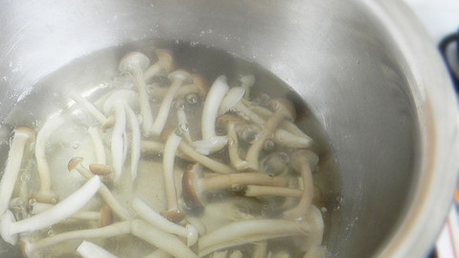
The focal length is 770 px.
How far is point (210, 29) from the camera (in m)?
0.439
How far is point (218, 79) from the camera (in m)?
0.440
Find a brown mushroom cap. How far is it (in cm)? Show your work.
Location: (193, 186)
Edges: (192, 164), (193, 207)
Span in the image = √((193 − 192)² + (207 − 164)²) = 43 px
Real span ≈ 2.2 cm
Distance = focal length × real span / span in the image = 770 × 2.2 / 43 = 39.4 cm
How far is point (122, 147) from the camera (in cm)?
41.2
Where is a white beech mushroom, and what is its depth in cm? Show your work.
Location: (263, 232)
Edges: (198, 241), (321, 223)
Span in the image = √((321 − 198)² + (241 − 223)²) = 124 px
Real span ≈ 6.1 cm
Distance = focal length × real span / span in the image = 770 × 6.1 / 124 = 37.9 cm
